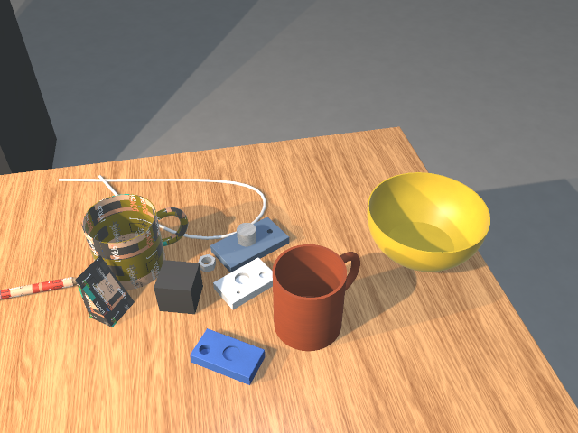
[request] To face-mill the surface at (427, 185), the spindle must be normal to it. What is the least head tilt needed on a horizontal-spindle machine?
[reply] 9 degrees.
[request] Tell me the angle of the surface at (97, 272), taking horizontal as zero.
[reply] 64 degrees.
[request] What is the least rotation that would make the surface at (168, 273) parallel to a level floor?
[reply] 0 degrees.
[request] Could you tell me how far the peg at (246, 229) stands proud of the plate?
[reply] 2 cm.
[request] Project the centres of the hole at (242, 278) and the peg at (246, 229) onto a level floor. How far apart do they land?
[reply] 6 cm.
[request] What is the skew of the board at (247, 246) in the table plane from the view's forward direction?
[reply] 53 degrees.
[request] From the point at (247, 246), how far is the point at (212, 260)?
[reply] 5 cm.
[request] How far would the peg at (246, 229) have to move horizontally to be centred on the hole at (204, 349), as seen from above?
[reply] 17 cm.
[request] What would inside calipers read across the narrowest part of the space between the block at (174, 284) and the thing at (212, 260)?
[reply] 2 cm.
